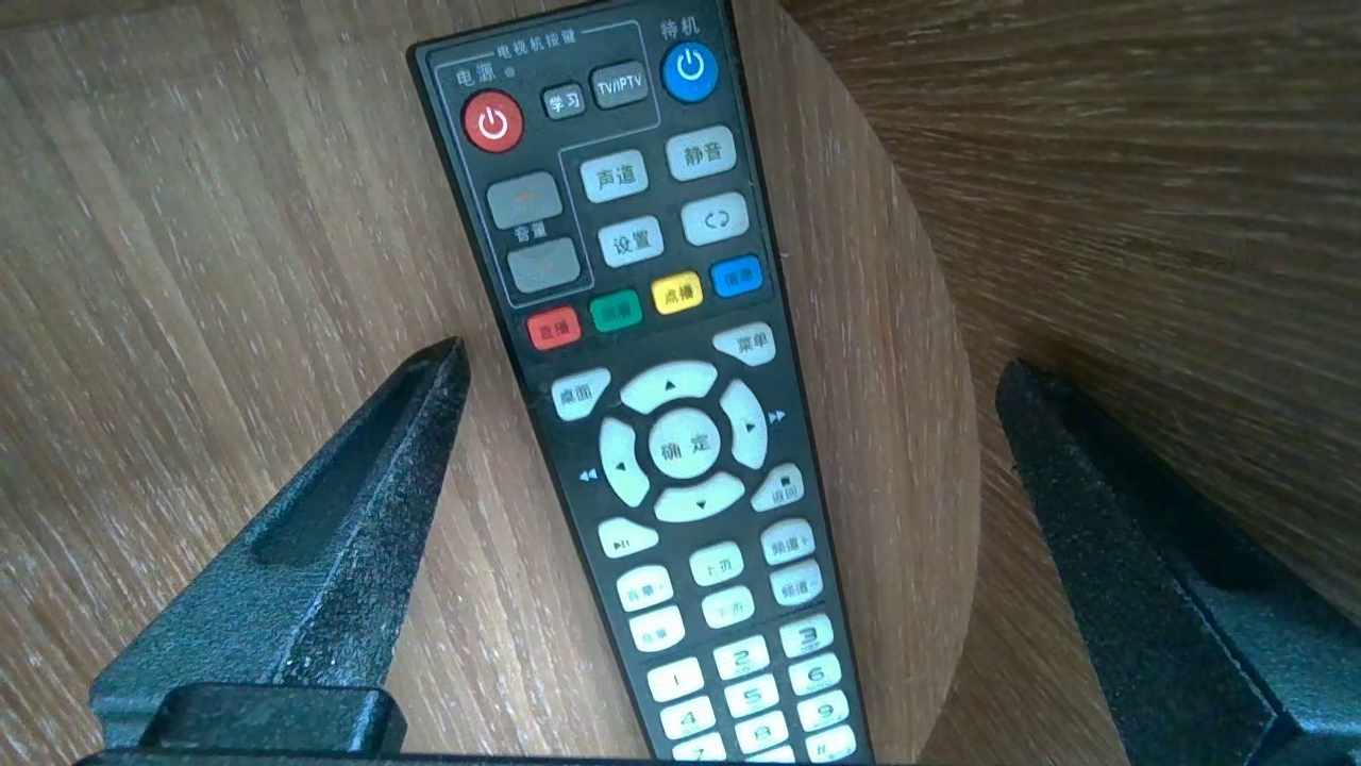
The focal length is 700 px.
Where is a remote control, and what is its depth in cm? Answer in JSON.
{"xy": [588, 110], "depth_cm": 10.9}
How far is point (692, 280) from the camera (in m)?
0.121
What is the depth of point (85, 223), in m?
0.114
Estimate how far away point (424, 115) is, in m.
0.108
